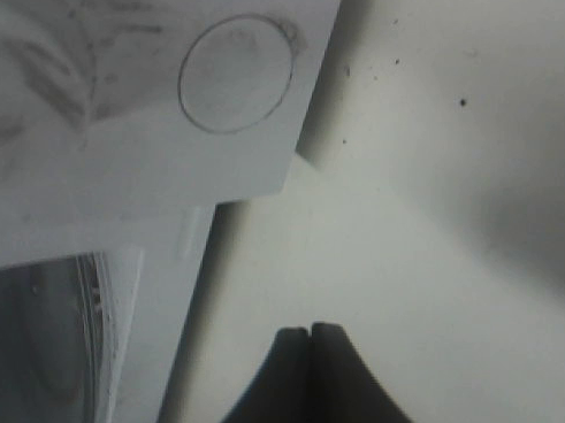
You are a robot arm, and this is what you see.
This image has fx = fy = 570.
(1) Before I pick it up, is the smudged round disc wider than 70 millimeters?
Solution: Nope
(2) Estimate the distance from the camera to the smudged round disc. Use mm. A rough figure will do. Answer in a sentence.
Solution: From where the picture was taken, the smudged round disc is about 158 millimeters away.
